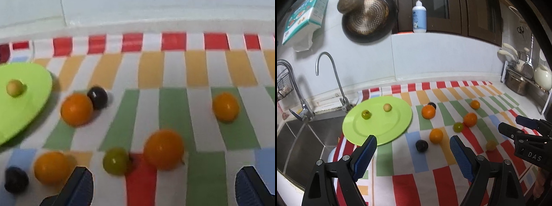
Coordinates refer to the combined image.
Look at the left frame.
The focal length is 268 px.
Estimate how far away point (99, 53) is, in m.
0.461
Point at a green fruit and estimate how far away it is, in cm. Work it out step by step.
Position in the image: (116, 160)
Opposite edges: (103, 156), (133, 166)
Apparent size = sqrt((133 - 103)^2 + (166 - 156)^2) = 32 px
Actual size ≈ 3.0 cm
Depth = focal length * actual size / apparent size = 268 * 3.0 / 32 = 25.1 cm
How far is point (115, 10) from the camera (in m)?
0.463
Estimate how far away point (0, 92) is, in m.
0.374
